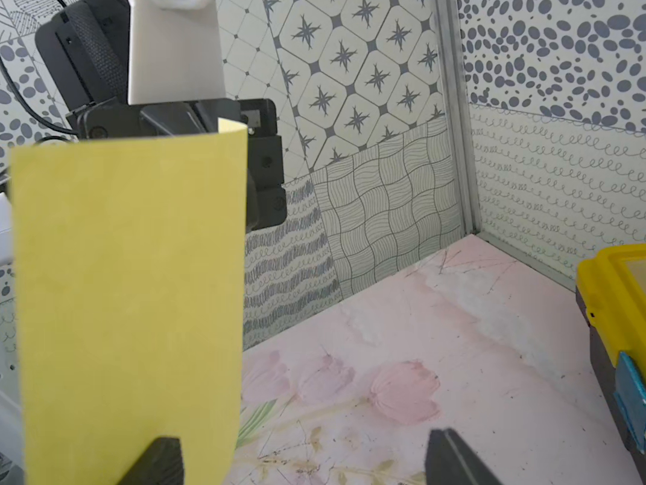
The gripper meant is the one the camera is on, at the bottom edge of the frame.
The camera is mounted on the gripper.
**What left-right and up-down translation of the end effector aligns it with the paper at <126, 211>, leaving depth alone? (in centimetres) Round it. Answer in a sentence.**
Aiming the tool tip at the paper at <126, 211> without moving forward requires 4 cm to the left and 5 cm up.

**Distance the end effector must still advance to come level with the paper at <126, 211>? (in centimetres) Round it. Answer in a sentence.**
Projected onto the approach axis, the distance from the fingertips to the paper at <126, 211> comes to 1 cm.

